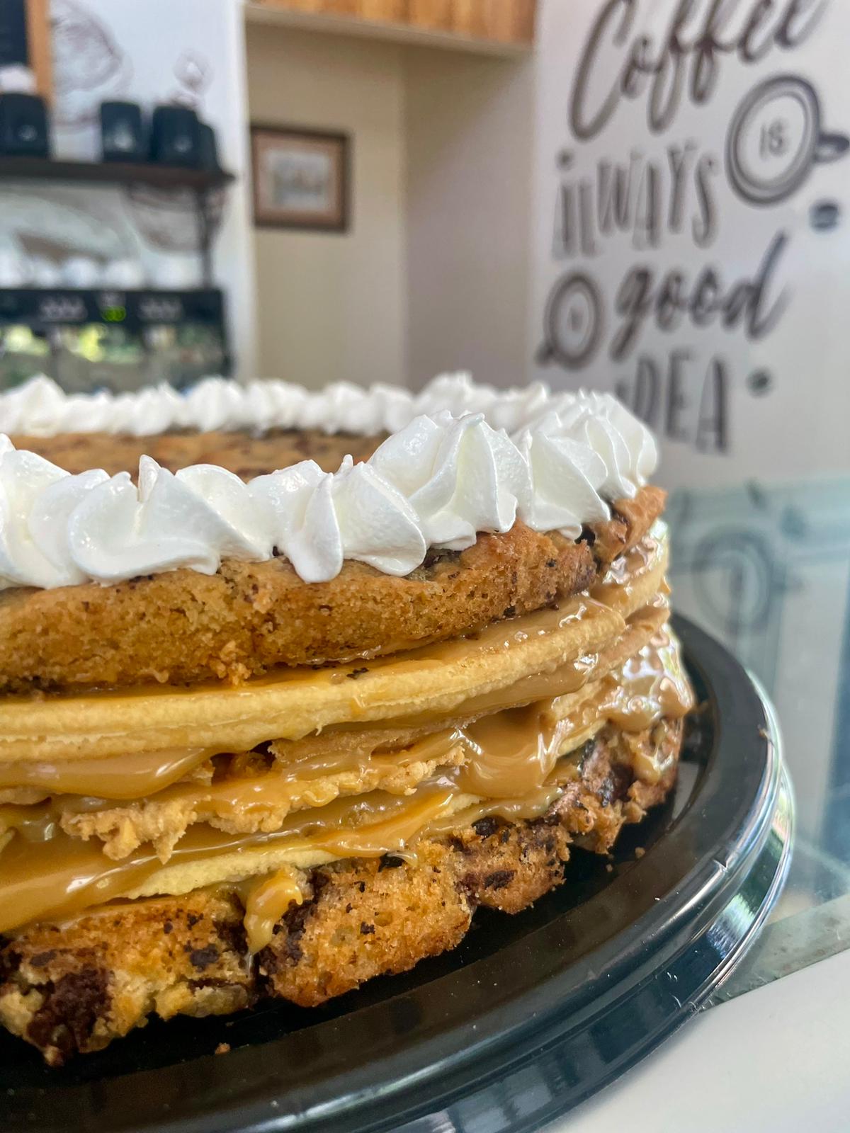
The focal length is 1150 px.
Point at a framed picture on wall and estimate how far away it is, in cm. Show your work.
Location: (299, 178)
Opposite edges: (261, 124), (336, 231)
Size in the image = √((336 − 261)² + (231 − 124)²) = 131 px
Real size ≈ 39.0 cm
Depth = focal length × real size / size in the image = 1150 × 39.0 / 131 = 342.4 cm
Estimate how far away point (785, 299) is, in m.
2.323
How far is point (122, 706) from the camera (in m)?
1.061
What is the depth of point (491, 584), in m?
1.114
